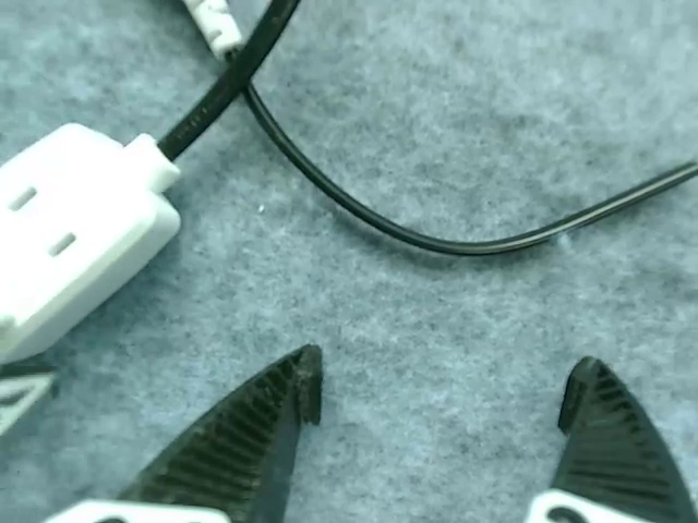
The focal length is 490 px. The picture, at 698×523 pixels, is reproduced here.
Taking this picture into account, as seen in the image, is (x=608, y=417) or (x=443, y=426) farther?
(x=443, y=426)

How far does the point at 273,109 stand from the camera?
0.12 m

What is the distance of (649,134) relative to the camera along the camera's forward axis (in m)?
0.12

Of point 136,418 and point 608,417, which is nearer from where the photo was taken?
point 608,417

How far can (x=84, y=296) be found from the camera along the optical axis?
0.10 m

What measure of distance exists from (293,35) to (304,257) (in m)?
0.05

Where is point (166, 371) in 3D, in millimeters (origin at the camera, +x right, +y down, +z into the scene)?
(-46, 26, 118)

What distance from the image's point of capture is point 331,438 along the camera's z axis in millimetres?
120

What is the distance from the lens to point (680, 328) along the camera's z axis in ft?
0.40

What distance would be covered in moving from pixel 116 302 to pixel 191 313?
0.02m

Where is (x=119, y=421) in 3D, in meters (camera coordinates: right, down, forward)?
(-0.057, 0.038, 0.117)

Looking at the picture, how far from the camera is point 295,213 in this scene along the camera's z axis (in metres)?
0.12

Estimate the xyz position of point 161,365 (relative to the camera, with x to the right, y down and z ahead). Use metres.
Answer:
(-0.047, 0.025, 0.118)

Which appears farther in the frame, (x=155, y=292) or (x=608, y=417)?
(x=155, y=292)

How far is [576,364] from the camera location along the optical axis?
0.11m

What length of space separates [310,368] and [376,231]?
0.04 m

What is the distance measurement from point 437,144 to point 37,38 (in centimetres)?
9.7

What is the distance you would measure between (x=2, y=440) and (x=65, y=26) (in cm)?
9.9

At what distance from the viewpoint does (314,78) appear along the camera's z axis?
11.7cm

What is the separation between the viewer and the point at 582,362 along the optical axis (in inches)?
4.44

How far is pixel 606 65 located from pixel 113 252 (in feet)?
0.40
